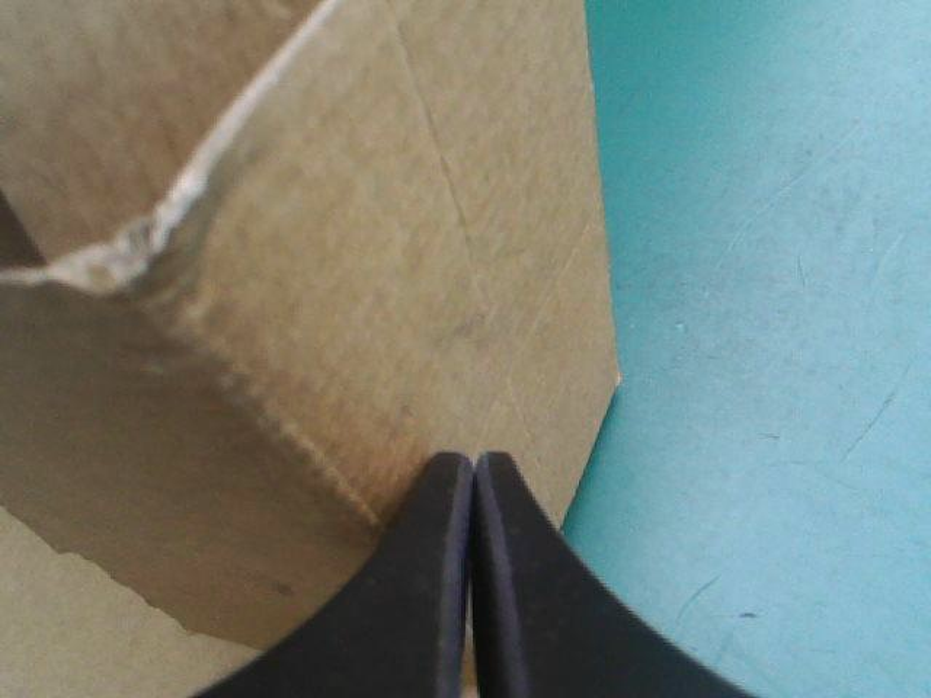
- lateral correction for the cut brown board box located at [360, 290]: left
